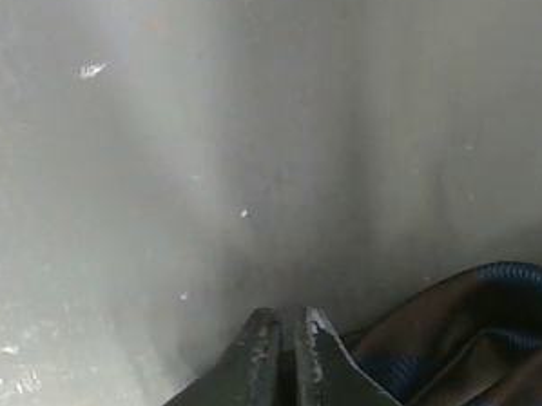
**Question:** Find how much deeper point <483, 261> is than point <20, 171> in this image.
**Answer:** 3.1 cm

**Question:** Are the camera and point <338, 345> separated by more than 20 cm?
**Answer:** no

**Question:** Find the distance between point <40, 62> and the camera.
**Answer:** 11.9 cm

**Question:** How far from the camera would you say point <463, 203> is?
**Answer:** 15.0 cm

